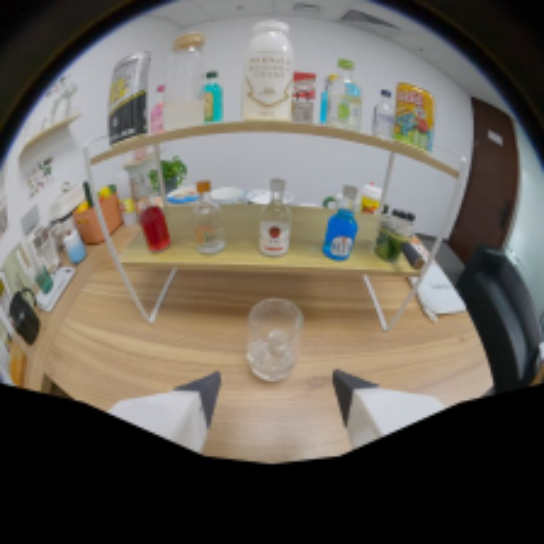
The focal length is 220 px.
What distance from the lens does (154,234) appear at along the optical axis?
26.1 cm

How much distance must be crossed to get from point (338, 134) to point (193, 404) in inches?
9.09

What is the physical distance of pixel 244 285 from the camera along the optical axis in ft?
1.52

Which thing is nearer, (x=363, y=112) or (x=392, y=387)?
(x=392, y=387)

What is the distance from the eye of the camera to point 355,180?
1895 mm

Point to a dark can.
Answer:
[127, 98]

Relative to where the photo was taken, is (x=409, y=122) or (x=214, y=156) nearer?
(x=409, y=122)

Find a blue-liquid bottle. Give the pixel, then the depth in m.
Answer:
(341, 231), 0.251 m

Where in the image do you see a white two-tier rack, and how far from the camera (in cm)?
(261,256), 28.1 cm

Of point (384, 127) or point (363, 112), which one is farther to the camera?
point (363, 112)

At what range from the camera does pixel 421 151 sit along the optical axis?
167 mm

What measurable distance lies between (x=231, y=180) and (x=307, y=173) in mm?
739

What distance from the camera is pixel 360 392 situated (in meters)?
0.09

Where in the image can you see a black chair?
(503, 309)

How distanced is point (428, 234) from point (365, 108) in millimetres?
1809

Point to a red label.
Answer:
[275, 222]

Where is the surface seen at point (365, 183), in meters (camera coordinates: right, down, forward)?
(0.962, -0.931, 1.898)

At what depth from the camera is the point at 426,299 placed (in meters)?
0.41

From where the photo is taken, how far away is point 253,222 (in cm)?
35.6

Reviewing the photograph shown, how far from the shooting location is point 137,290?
43.4 cm

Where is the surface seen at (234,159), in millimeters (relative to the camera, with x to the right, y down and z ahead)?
(-358, -1086, 1782)

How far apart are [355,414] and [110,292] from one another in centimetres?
56.2

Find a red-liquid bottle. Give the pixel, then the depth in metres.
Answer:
(154, 222), 0.251 metres
